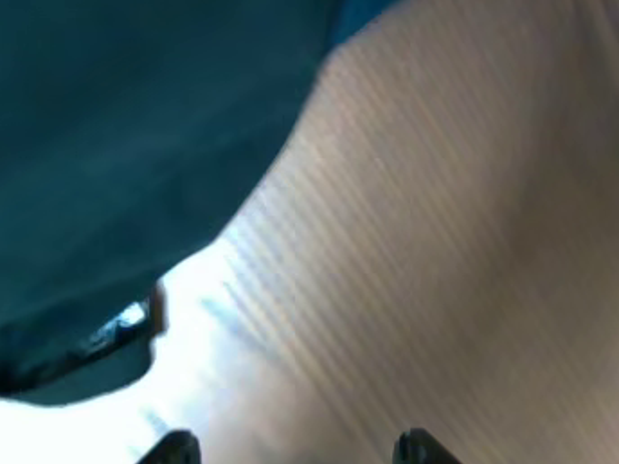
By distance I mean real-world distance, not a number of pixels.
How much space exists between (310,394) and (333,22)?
0.170 m

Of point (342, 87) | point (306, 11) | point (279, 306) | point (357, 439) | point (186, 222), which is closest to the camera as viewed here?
point (306, 11)

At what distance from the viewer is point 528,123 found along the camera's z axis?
0.245m

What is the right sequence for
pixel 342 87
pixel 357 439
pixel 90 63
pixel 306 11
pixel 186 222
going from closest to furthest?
pixel 90 63, pixel 306 11, pixel 186 222, pixel 342 87, pixel 357 439

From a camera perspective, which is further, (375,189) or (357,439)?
(357,439)

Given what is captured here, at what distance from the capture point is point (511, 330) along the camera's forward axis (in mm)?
279

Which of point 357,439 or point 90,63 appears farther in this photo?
point 357,439

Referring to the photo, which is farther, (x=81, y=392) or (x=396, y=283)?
(x=396, y=283)

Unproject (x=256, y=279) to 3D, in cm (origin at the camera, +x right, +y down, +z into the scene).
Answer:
(-2.3, 2.1, 25.6)

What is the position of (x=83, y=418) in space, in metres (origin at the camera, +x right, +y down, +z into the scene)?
(-0.107, 0.088, 0.271)

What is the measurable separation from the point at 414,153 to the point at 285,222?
6.1 cm

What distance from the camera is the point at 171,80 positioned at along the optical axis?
17.2 cm

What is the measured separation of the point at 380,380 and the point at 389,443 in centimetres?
3.9

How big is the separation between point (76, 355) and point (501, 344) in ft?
0.629

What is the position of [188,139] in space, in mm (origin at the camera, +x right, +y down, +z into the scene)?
(-39, -29, 186)

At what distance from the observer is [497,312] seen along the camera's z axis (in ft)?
0.901

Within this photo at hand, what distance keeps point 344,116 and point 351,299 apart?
82 millimetres

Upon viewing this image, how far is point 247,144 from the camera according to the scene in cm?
20.2

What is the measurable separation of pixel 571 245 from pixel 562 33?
0.093 meters

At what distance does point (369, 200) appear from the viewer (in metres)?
0.250

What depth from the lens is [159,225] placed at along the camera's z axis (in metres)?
0.203

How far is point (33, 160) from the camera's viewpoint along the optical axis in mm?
164

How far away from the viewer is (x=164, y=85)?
172 mm
